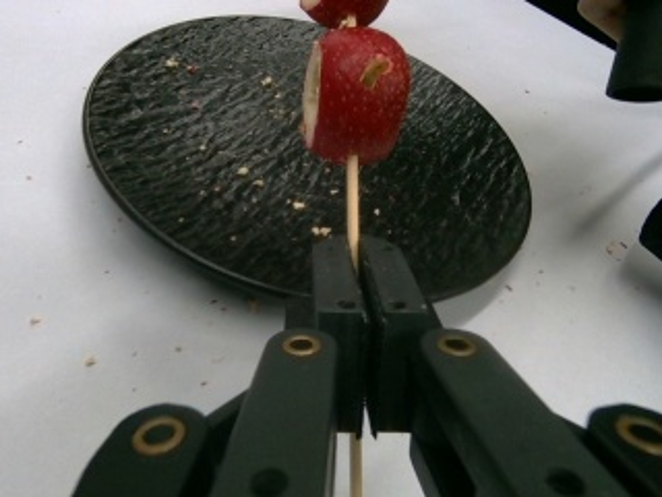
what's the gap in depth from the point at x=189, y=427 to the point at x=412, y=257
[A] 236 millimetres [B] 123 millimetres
B
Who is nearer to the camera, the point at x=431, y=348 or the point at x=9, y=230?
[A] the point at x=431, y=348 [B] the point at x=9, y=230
A
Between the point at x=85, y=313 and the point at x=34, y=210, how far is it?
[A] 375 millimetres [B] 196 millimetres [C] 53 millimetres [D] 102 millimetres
C
